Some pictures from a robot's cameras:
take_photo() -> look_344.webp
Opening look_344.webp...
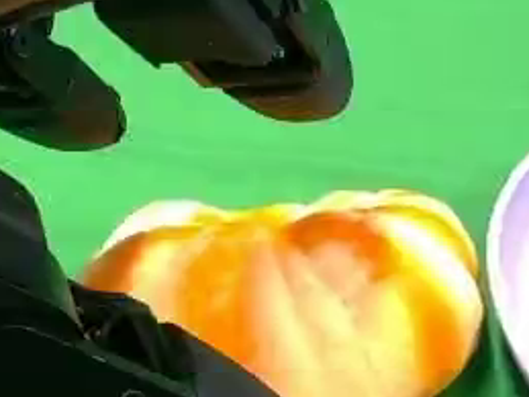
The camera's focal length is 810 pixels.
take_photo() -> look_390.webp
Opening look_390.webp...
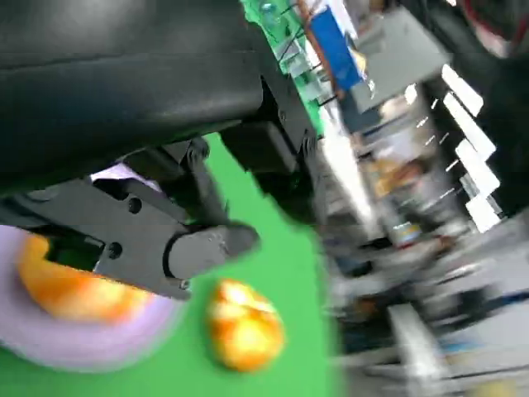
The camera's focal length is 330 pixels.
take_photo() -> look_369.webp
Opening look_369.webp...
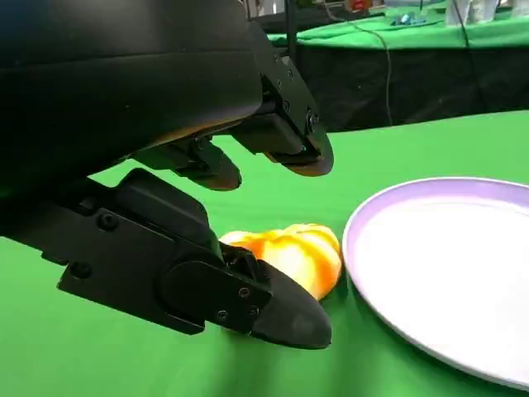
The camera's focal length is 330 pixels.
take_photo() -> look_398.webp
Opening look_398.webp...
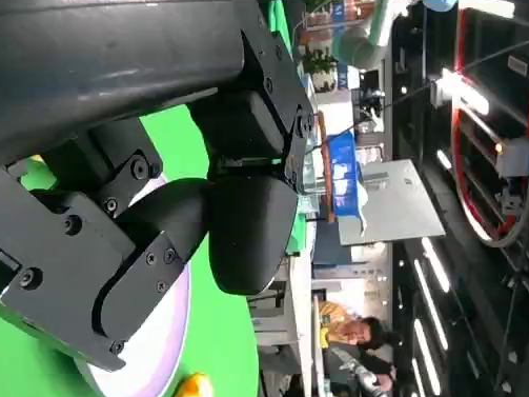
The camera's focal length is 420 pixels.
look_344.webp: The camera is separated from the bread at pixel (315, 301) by 16 cm.
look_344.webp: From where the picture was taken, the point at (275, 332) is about 16 cm away.
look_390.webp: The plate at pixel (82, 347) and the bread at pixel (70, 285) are 5 cm apart.
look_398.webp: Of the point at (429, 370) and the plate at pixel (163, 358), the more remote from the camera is the point at (429, 370).
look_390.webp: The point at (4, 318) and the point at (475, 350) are 328 cm apart.
